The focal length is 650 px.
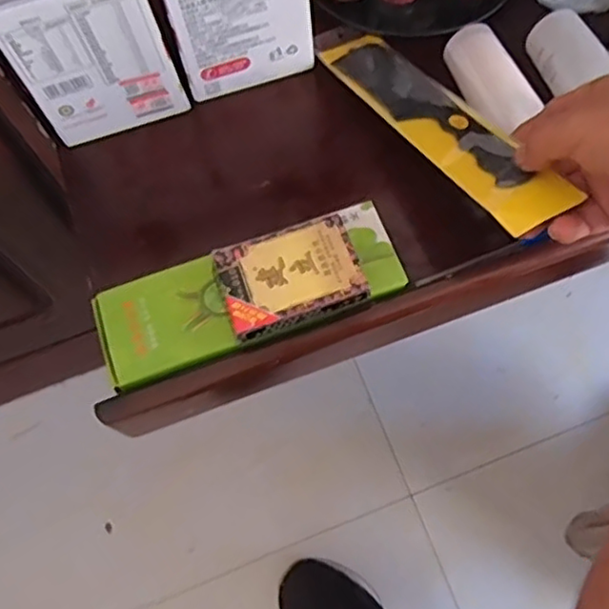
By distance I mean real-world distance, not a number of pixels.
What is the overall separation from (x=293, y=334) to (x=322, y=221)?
0.077 m

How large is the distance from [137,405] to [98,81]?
0.231 m

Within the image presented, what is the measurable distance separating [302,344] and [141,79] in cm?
22.8

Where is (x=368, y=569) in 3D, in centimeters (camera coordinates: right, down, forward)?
(8.1, 33.3, 82.3)

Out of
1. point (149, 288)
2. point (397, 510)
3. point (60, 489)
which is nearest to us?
point (149, 288)

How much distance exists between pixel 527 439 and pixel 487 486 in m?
0.089

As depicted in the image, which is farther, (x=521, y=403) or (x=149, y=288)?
(x=521, y=403)

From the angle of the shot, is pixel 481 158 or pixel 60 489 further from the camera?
pixel 60 489

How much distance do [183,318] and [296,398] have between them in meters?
0.475

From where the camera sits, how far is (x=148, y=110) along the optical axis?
0.510 m

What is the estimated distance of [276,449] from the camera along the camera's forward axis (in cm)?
88.6

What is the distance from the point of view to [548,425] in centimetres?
86.6

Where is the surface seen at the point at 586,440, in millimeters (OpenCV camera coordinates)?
(374, 181, 851)

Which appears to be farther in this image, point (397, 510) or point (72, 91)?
point (397, 510)

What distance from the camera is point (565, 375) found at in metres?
0.879

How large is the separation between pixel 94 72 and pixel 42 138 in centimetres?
8.6

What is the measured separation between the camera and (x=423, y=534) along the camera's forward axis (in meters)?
0.816

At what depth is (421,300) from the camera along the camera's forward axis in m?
0.449

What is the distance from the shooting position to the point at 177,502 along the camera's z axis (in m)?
0.875

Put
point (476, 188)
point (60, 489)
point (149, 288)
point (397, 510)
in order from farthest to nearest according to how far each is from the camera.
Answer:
point (60, 489), point (397, 510), point (149, 288), point (476, 188)

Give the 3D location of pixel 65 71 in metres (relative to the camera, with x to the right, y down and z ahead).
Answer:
(-0.164, -0.160, 0.456)

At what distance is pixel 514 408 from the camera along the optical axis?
0.880 meters

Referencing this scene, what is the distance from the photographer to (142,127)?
1.696 feet
